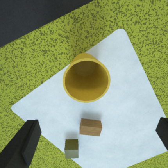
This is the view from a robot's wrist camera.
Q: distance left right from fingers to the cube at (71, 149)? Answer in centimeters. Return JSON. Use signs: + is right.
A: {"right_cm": -4}
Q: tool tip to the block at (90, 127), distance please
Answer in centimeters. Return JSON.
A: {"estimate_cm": 20}
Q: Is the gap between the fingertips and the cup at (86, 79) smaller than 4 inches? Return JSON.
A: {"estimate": false}
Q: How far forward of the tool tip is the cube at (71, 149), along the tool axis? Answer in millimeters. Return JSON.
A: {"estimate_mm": 129}
